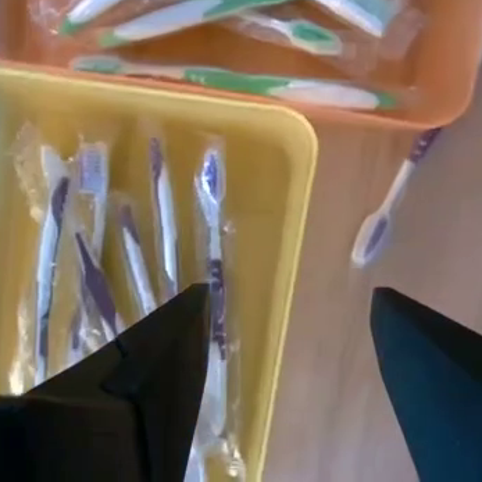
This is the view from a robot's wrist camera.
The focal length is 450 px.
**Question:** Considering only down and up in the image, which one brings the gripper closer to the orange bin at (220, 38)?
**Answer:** up

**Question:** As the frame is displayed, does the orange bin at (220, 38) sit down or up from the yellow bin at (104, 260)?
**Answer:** up

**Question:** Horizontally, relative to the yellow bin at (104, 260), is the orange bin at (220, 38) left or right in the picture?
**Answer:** right

